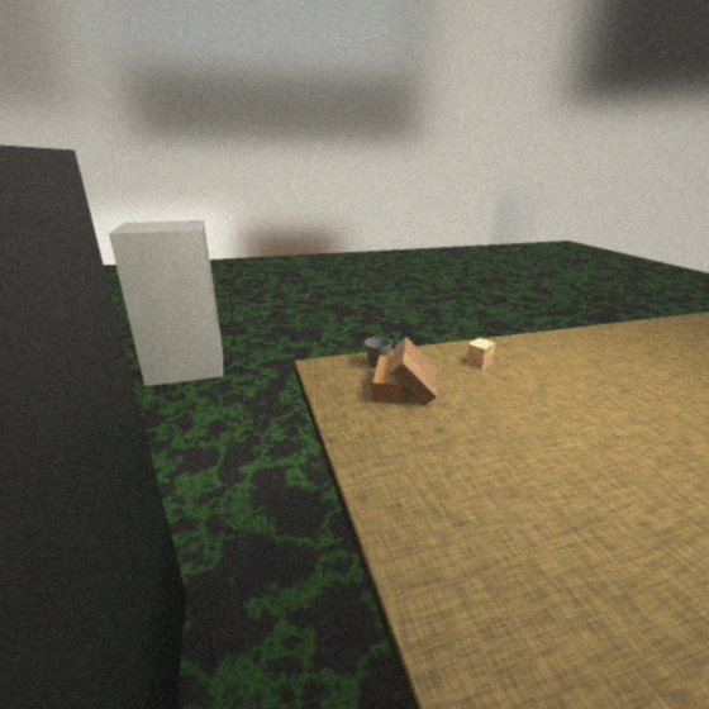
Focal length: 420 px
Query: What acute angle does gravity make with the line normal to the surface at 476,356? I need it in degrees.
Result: 89°.
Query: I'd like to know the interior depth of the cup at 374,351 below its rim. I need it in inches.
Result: 1.9 in.
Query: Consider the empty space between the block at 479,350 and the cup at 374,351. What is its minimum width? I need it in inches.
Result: 6.4 in.
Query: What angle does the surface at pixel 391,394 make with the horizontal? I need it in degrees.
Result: 90°.
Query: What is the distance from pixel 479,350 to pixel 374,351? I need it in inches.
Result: 8.6 in.
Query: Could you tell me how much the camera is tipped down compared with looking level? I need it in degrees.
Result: 25°.
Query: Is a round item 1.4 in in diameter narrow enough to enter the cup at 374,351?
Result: Yes.
